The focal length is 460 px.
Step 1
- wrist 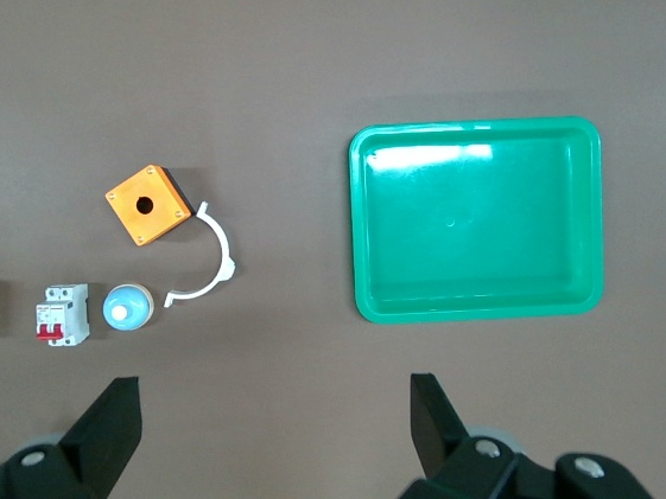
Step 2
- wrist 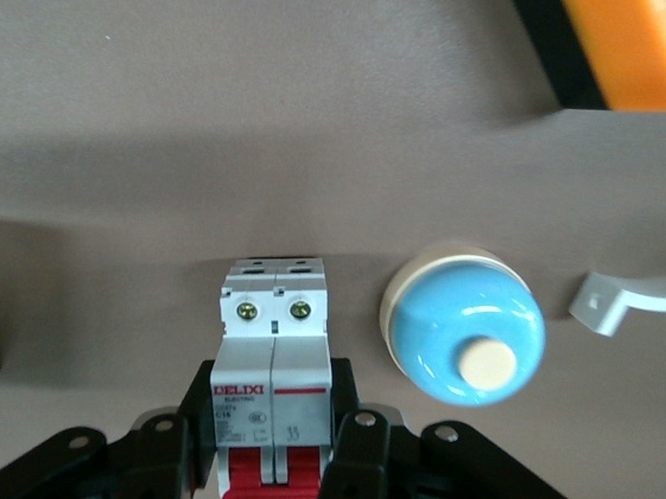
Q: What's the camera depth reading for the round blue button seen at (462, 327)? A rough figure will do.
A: 167 mm
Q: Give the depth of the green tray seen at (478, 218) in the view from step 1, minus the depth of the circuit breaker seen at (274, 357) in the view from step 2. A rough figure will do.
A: 490 mm
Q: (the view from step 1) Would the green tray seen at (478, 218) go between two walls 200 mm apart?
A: No
